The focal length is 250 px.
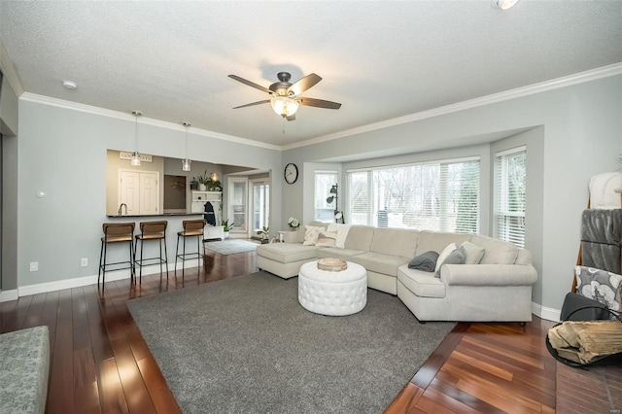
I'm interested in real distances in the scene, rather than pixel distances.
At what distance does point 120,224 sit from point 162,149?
5.13 ft

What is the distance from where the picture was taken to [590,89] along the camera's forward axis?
2.77m

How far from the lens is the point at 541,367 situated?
2059mm

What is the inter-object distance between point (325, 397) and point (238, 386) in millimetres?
627

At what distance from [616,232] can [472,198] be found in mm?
1950

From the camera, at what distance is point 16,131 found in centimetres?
331

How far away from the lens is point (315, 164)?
6109 millimetres

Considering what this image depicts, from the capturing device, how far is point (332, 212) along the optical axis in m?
6.23

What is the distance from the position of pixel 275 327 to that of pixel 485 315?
2295mm

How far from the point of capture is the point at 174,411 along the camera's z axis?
1613mm

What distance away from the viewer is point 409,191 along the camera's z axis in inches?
200

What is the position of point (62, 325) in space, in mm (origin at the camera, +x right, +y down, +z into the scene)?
(-2664, 1267, 2711)

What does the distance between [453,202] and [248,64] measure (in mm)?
3960

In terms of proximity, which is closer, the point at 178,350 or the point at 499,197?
the point at 178,350

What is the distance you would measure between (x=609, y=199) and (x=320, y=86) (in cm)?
325

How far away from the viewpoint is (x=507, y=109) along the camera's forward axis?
3.29 m

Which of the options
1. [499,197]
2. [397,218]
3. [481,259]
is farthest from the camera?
[397,218]

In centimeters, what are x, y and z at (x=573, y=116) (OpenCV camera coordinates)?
(297, -102, 285)

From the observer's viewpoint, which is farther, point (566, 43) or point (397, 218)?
point (397, 218)

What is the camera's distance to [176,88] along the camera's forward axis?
10.5 feet

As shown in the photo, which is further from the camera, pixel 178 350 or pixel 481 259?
pixel 481 259

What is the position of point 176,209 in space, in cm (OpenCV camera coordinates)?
(-456, 8, 856)

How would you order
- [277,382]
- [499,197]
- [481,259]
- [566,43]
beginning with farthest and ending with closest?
1. [499,197]
2. [481,259]
3. [566,43]
4. [277,382]
